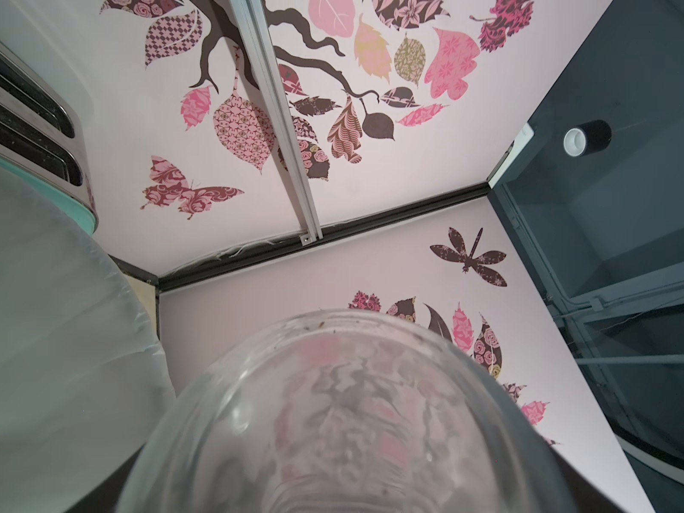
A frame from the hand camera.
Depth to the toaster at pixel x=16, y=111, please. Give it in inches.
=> 9.7 in
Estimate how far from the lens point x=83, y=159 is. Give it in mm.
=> 317 mm
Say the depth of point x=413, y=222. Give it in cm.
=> 84.2 cm
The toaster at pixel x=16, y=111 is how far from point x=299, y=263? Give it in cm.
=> 61.2 cm
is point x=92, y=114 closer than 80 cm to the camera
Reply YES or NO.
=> YES
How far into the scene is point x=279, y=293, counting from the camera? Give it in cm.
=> 79.1 cm
